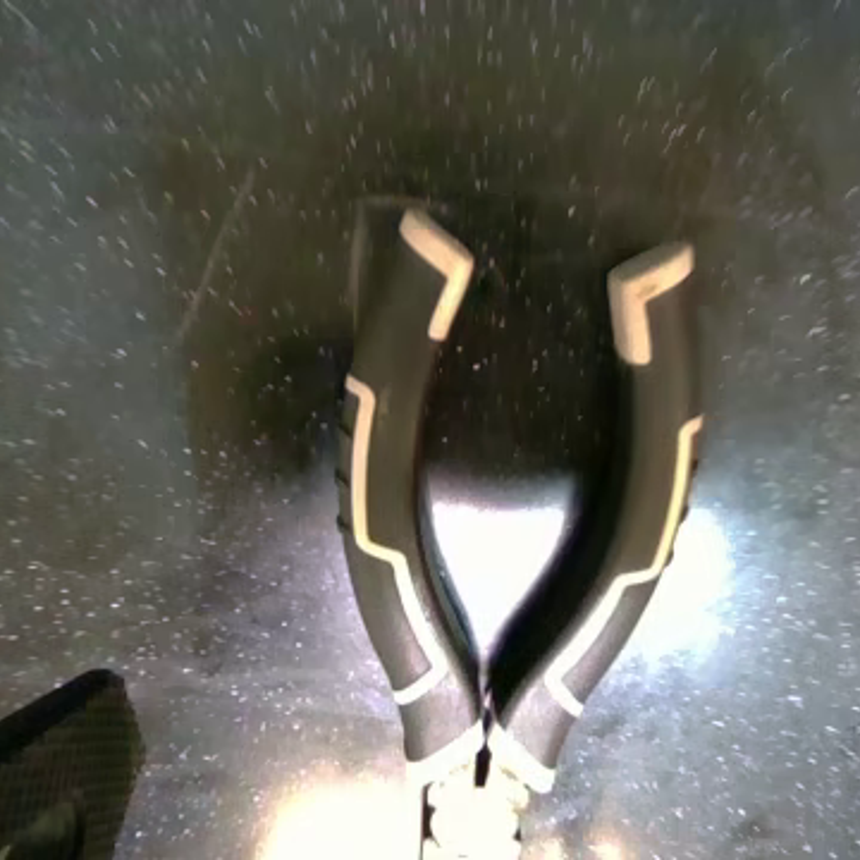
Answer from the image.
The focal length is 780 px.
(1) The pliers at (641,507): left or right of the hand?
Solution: Right
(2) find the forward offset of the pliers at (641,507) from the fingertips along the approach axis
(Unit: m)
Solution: Roughly 0.036 metres
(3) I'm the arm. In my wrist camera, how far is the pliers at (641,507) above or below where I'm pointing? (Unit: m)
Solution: Up 0.009 metres
